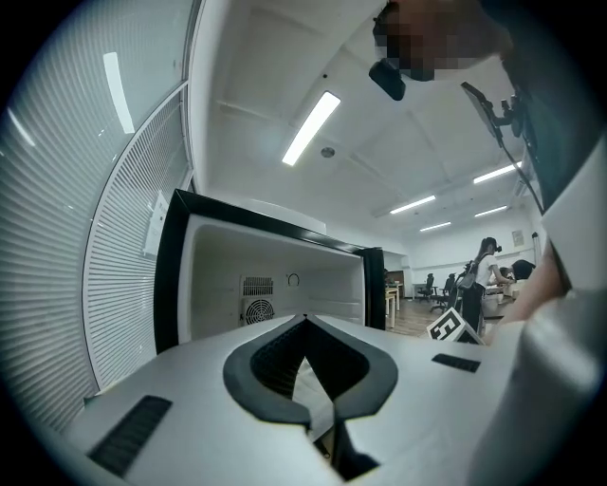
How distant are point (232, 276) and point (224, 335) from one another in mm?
286

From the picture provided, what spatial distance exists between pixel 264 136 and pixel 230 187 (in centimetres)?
119.6

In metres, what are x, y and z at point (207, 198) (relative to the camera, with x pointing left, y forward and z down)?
(0.099, 0.129, -0.048)

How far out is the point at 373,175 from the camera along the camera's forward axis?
292.3 cm

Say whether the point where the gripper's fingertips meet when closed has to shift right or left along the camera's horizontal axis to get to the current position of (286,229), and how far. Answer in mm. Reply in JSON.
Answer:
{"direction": "left", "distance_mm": 30}

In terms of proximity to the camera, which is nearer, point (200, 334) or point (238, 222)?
point (238, 222)

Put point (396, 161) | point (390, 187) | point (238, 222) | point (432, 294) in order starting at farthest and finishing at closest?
point (432, 294) → point (390, 187) → point (396, 161) → point (238, 222)

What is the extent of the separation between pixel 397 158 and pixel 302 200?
236.4 cm

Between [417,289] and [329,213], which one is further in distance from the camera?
[417,289]

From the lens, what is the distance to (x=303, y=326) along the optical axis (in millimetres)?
98

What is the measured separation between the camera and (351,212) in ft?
13.539

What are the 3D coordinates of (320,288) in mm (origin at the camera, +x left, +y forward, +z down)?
(-55, 442, 136)

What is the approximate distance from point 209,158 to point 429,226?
7.092 metres

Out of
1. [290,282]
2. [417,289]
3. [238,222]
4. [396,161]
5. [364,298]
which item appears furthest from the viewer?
[417,289]

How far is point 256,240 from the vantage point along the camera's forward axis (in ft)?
0.586

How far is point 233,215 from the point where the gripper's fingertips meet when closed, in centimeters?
12.7

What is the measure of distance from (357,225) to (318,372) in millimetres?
4608

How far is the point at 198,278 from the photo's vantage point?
0.270 meters

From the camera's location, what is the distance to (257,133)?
1.987 metres

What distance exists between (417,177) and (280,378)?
4293 millimetres

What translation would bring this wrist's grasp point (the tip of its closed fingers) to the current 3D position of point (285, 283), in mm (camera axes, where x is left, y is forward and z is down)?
(60, 326, 65)

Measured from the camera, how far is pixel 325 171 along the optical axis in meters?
2.930

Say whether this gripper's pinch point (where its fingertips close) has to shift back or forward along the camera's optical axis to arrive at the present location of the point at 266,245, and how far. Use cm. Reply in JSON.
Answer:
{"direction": "forward", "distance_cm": 8.7}

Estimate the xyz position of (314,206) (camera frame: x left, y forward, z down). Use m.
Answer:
(-0.296, 3.567, -0.992)

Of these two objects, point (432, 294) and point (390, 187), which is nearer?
point (390, 187)

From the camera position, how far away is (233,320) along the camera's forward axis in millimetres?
308

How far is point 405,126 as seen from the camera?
5.766 ft
